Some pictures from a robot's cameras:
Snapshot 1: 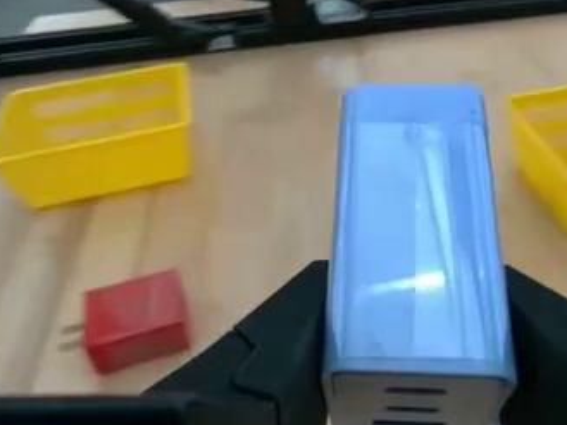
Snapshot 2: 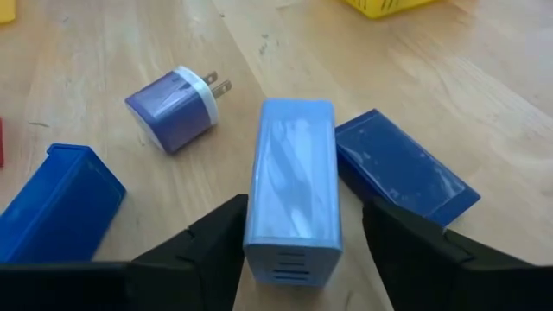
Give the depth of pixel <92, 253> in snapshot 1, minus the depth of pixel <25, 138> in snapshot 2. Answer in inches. 10.2 in
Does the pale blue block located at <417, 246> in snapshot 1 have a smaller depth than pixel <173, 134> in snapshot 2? yep
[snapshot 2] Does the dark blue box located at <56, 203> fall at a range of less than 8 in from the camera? yep
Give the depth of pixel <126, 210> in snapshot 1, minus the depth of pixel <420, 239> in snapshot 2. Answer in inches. 15.0 in
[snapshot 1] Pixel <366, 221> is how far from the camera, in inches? roughly 3.4 in
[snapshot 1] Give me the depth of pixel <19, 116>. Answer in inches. roughly 19.6 in
